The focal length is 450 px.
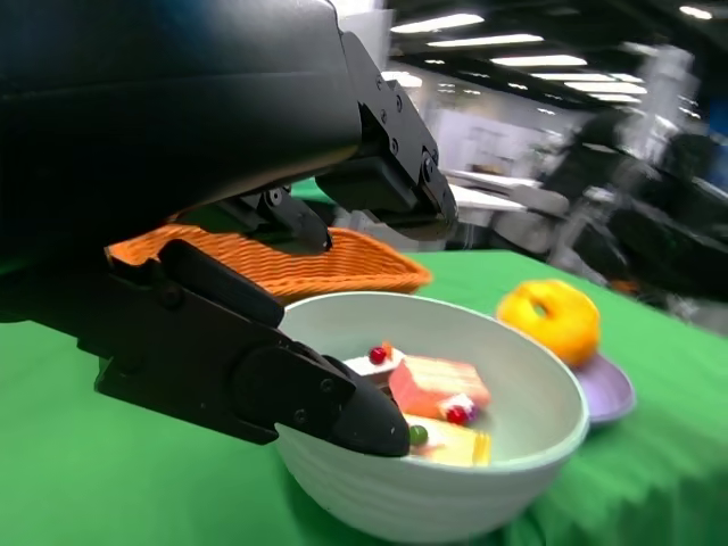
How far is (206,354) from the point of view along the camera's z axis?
0.096m

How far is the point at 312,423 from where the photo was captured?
0.114m

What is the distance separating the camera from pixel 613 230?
1.039ft

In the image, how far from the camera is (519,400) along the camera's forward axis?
0.307m

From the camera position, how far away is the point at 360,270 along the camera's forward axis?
55.4cm

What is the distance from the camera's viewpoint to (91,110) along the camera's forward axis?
0.060 metres

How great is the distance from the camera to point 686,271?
31.0cm

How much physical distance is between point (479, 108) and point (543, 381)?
5.253m

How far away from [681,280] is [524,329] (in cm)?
19.3

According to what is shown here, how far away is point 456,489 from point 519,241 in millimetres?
1980

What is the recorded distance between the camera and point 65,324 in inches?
3.17

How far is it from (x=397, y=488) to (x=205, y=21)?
176 mm

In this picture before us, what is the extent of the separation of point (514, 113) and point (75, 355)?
538.7 centimetres

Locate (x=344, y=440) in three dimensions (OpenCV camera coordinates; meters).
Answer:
(-0.008, 0.045, 0.121)

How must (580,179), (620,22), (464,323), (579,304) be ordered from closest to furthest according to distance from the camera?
(464,323)
(579,304)
(580,179)
(620,22)

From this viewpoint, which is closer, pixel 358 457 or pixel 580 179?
pixel 358 457

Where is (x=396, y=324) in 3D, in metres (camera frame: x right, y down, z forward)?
(0.019, 0.041, 0.355)

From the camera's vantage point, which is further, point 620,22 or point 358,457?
point 620,22

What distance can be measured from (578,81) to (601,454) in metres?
5.503

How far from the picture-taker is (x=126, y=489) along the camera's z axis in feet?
0.845

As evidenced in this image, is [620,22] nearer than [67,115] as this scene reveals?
No

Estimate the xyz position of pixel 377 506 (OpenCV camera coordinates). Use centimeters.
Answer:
(0.2, 10.1, 19.3)

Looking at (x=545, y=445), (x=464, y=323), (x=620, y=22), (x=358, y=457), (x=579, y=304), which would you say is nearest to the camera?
(x=358, y=457)
